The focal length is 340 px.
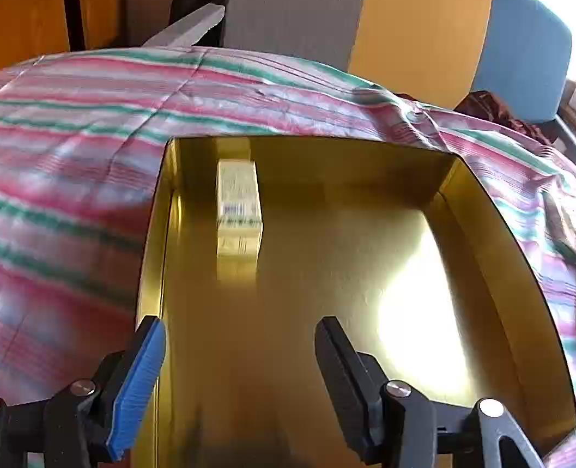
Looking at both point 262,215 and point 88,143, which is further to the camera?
point 88,143

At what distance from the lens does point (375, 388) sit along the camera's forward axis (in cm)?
7.9

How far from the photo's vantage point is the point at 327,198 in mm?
297

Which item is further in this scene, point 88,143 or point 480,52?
point 480,52

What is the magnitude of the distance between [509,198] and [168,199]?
15.71 inches

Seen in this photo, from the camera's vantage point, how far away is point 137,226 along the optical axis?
0.800 ft

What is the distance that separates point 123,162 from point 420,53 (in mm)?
863

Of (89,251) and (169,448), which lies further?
(89,251)

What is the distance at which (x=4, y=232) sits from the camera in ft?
0.695

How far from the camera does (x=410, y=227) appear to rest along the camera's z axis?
0.294m

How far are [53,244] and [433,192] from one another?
355 millimetres

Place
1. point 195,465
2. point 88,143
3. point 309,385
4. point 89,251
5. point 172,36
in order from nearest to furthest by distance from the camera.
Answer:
point 195,465 < point 309,385 < point 89,251 < point 88,143 < point 172,36

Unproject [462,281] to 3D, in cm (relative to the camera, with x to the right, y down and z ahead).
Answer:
(15.5, 4.1, 26.4)

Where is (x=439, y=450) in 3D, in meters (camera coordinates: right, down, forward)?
(0.042, 0.055, 0.068)

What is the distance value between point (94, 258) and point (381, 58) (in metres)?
0.896

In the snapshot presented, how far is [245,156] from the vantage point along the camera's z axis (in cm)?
27.0

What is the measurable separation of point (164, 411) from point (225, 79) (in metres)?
0.397

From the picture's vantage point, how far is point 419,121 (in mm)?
409

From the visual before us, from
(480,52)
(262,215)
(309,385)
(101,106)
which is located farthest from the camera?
(480,52)

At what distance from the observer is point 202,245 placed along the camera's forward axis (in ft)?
0.796

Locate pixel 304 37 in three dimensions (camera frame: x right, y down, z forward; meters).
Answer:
(0.063, -0.546, 0.824)

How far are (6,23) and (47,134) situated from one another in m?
0.608

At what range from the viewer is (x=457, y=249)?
0.287 metres
